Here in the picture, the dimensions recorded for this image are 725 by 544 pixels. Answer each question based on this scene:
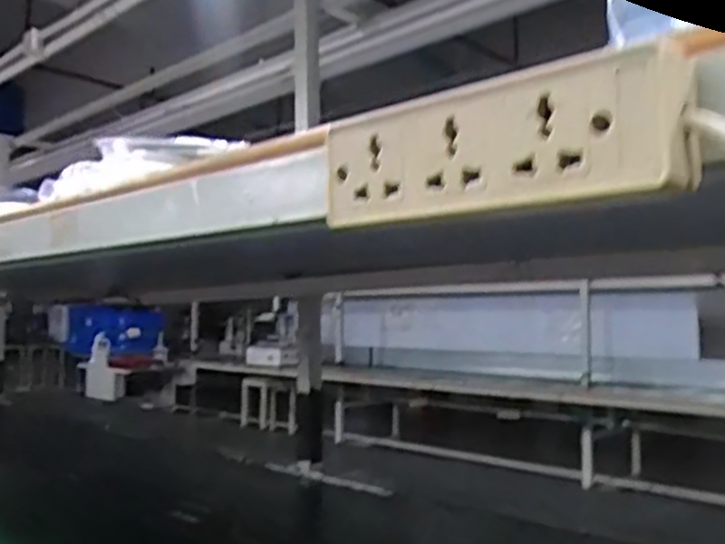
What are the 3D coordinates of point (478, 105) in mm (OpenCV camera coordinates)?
(48, -69, 299)

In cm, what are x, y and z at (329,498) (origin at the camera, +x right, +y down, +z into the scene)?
(-8.4, 57.2, 182.3)

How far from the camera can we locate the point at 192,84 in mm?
2320

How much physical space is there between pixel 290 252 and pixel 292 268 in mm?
49

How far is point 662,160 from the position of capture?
24.3 centimetres

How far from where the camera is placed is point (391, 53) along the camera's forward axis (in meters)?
1.831

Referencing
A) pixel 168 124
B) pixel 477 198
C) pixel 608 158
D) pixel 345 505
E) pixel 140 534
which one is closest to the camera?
pixel 608 158

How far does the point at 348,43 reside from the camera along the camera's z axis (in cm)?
183.3

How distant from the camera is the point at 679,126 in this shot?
0.247 m

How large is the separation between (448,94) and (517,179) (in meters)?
0.054

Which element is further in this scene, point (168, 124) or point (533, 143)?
point (168, 124)

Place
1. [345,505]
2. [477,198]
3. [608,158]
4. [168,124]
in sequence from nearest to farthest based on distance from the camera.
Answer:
[608,158] → [477,198] → [345,505] → [168,124]

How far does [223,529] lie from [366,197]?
1.553 metres

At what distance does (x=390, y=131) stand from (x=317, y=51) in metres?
1.530

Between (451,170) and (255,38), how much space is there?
2.032 m

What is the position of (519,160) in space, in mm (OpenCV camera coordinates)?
(62, -44, 284)

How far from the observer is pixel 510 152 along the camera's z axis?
287 millimetres

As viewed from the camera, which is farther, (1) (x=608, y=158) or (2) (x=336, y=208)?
(2) (x=336, y=208)

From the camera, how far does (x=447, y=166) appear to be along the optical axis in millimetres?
308

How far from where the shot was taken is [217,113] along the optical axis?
2256 mm

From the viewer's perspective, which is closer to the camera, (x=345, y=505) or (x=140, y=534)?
(x=140, y=534)

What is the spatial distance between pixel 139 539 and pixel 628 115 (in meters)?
1.641

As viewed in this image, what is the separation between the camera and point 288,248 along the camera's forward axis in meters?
1.666
